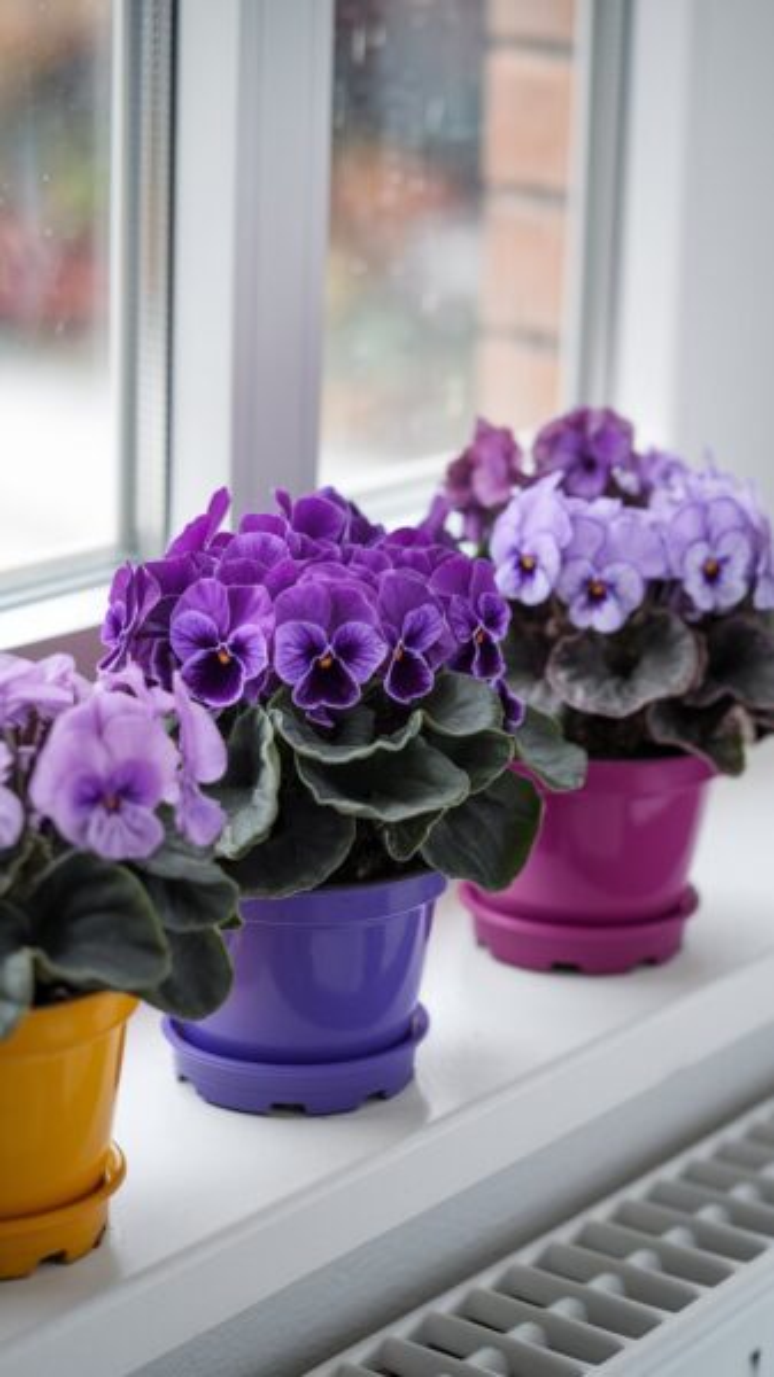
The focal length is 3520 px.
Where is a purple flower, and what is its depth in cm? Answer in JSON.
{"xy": [106, 776], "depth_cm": 125.8}
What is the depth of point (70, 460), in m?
1.706
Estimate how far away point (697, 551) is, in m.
1.631
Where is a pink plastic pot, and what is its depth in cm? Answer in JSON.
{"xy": [602, 873], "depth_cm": 166.5}
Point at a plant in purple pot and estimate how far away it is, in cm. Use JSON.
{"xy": [334, 779], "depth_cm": 140.8}
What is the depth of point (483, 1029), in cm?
162.2
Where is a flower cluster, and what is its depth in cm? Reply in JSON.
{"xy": [304, 609], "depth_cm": 140.6}
